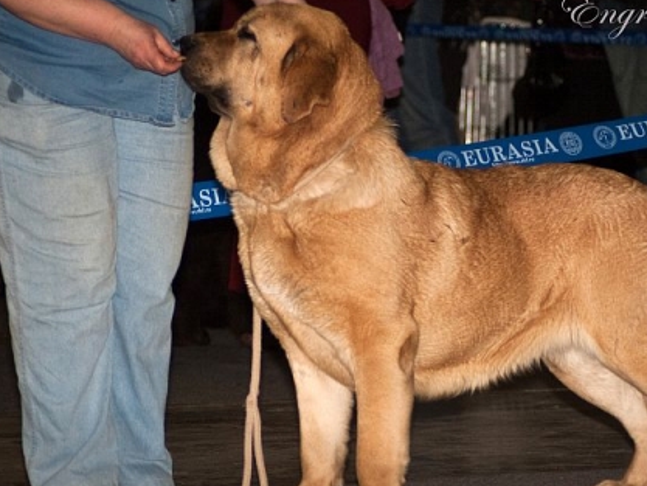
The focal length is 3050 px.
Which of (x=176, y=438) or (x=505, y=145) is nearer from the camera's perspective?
(x=176, y=438)

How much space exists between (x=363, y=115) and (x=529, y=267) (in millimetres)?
847

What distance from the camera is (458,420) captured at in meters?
13.0

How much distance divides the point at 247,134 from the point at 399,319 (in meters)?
0.71

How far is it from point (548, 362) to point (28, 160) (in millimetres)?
2292

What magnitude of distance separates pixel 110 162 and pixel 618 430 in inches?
155

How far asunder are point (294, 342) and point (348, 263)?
594 millimetres

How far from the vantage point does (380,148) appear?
918 centimetres

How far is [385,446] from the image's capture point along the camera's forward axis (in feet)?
28.8

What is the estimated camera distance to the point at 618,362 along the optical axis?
30.9ft

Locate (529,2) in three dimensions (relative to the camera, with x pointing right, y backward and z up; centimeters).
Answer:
(155, -2293, 181)

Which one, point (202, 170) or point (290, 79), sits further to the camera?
point (202, 170)

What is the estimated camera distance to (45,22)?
336 inches

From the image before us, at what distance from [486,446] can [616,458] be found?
704 mm

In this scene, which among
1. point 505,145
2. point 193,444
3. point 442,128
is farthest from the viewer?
point 442,128

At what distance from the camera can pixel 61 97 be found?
874 cm

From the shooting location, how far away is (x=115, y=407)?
9505 millimetres

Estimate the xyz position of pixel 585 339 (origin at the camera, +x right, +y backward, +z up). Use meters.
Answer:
(0.82, -9.54, -0.30)

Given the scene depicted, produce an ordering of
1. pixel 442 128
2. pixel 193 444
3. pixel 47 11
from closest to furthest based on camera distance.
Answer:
pixel 47 11
pixel 193 444
pixel 442 128

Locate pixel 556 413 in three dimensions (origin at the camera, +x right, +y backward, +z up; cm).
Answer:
(100, -1314, -73)

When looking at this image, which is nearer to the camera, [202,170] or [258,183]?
[258,183]

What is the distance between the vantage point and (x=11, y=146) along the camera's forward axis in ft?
28.9

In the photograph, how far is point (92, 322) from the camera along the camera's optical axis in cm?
902
